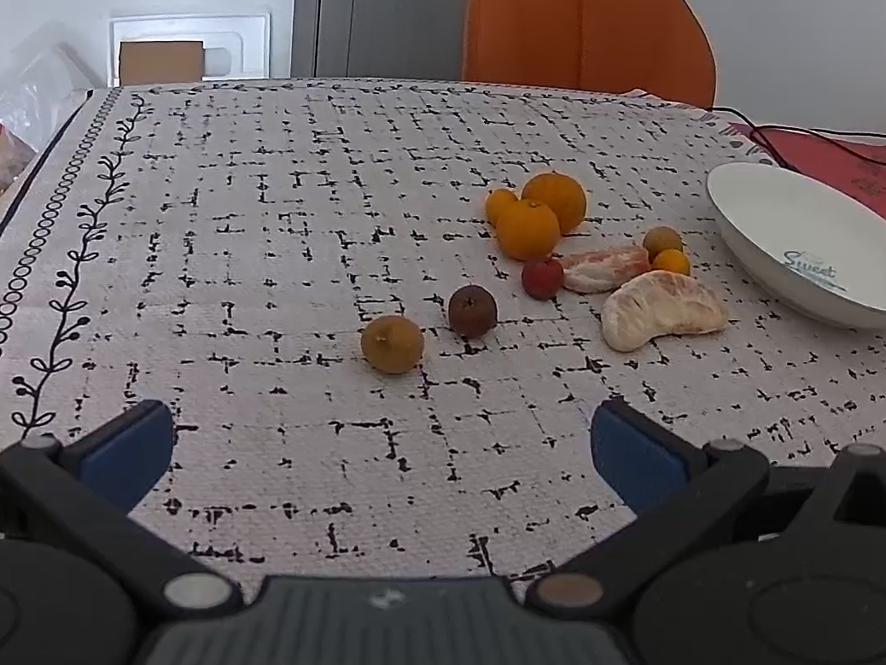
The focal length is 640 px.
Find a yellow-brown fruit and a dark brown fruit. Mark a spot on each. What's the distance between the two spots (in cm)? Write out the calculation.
Yellow-brown fruit: pixel (393, 343), depth ≈ 27.9 cm
Dark brown fruit: pixel (471, 312), depth ≈ 30.6 cm
Gap in the image plane ≈ 4.0 cm
Depth gap = 30.6 − 27.9 = 2.7 cm
Straight-line distance = √(gap in the image plane² + depth gap²) = √(4.0² + 2.7²) = 4.8 cm
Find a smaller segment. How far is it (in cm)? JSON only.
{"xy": [606, 269], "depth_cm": 34.8}
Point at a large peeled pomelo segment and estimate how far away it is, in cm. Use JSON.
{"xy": [663, 312], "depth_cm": 32.5}
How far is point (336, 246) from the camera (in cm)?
36.6
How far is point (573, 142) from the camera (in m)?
0.536
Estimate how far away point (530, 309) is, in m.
0.337
